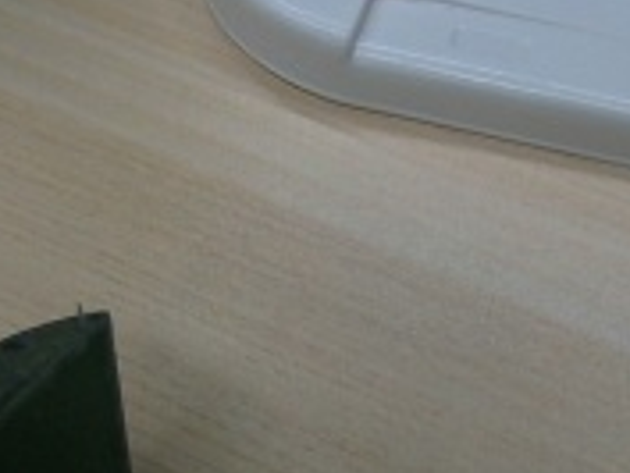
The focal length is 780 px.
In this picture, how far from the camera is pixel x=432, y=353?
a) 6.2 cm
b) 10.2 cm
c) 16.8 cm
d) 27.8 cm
b
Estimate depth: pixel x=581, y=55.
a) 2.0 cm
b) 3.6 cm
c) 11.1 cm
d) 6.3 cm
c
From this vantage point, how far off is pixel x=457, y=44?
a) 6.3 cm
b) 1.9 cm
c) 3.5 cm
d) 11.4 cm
d
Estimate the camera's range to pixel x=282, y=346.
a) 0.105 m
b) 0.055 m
a
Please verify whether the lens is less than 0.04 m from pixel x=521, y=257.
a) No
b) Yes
a
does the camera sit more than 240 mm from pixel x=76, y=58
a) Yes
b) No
b
